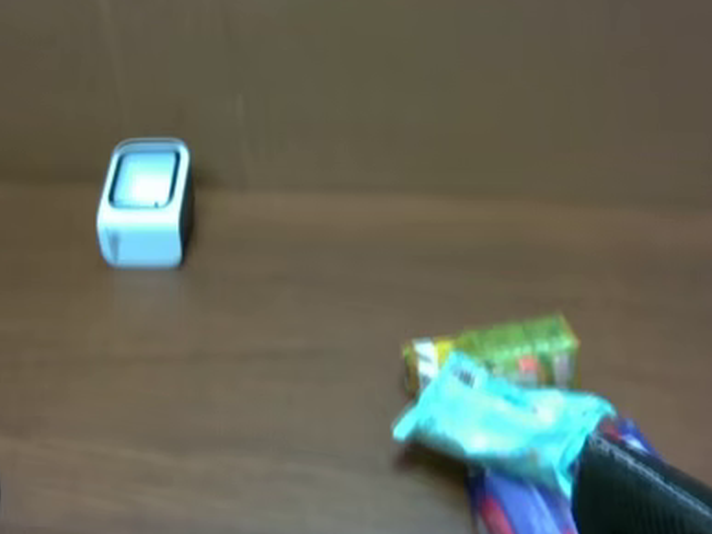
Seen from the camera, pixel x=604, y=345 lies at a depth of 0.566 m.
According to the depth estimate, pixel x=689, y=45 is 0.614 m from the camera.
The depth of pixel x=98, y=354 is 0.535 m.
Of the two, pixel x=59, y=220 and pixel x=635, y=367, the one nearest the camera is pixel x=635, y=367.
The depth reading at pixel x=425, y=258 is 0.647 m.
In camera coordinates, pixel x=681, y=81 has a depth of 0.637 m.
